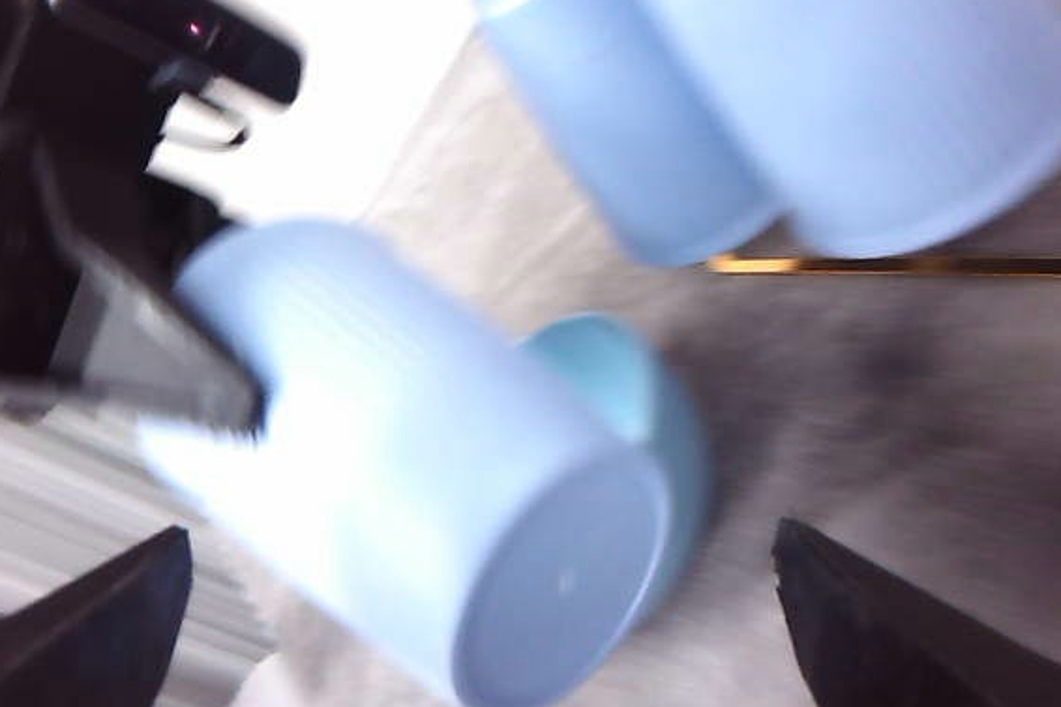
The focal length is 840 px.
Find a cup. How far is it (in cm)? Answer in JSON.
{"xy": [428, 482], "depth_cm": 14.3}
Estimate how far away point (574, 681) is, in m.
0.167
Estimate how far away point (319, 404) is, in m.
0.154
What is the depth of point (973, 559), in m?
0.208
